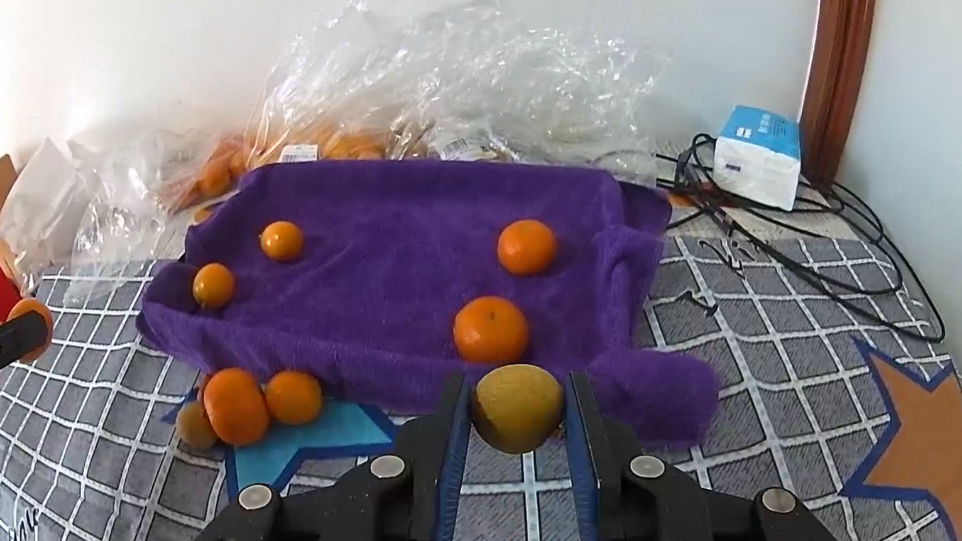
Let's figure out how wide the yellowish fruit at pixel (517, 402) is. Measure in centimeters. 2.4 cm.
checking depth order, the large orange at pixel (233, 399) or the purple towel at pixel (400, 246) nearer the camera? The large orange.
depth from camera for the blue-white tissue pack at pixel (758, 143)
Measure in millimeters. 358 mm.
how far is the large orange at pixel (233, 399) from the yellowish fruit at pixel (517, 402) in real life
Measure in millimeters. 171 mm.
